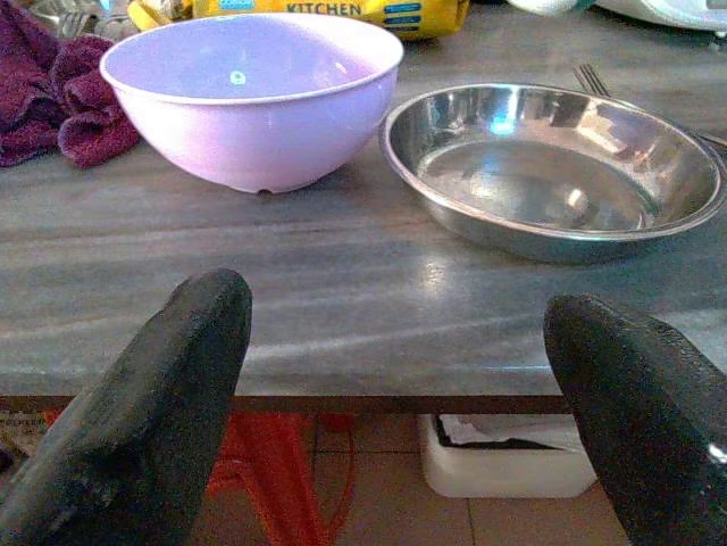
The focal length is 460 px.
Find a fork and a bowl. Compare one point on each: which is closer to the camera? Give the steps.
Fork: pixel (586, 74), depth: about 39.4 cm
Bowl: pixel (258, 101), depth: about 17.3 cm
Compare the depths: 17.3 < 39.4
Answer: bowl
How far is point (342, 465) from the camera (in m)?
0.848
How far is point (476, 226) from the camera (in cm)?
18.4
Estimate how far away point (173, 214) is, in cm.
22.3
